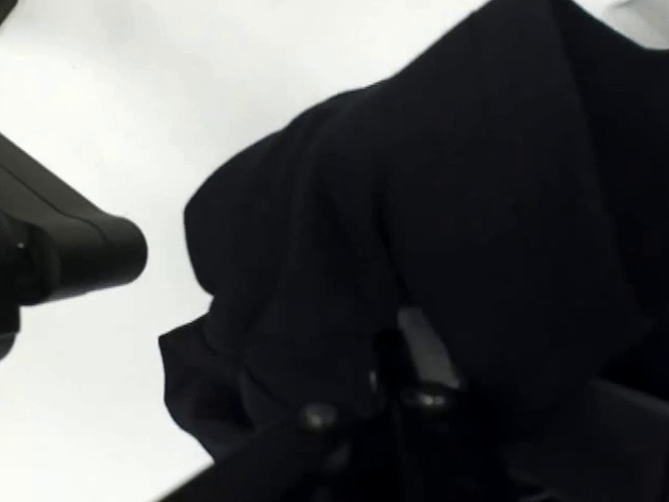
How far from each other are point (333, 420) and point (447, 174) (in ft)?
0.18

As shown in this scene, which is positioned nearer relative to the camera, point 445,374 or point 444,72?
point 445,374

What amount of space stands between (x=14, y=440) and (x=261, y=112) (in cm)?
27.0

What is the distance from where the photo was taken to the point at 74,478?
1.595ft

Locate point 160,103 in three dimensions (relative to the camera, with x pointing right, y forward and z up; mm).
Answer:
(-102, 455, 86)

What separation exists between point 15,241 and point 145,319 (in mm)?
254

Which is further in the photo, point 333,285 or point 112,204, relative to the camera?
point 112,204

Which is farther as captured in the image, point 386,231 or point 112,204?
point 112,204

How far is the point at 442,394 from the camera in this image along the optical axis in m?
0.13

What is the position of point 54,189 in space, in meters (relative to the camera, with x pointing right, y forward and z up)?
(-0.093, 0.257, 0.020)

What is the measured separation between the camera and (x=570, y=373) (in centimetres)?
13.3

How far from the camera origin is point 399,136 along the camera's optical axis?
15.7 centimetres

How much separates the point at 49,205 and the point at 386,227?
0.13 meters

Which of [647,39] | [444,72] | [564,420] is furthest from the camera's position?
[647,39]

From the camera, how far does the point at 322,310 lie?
0.552 ft

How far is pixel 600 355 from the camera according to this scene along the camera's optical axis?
133 mm

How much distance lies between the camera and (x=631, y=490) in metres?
0.10

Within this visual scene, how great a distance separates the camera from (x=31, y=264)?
0.722 ft

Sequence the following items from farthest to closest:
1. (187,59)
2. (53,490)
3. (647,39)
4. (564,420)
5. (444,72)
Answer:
(53,490)
(187,59)
(647,39)
(444,72)
(564,420)

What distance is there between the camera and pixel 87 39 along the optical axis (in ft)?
1.54

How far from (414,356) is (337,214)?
38 mm

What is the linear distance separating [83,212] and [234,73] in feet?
0.68

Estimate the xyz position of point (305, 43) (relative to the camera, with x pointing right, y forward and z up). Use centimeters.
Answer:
(-1.6, 42.6, 11.3)
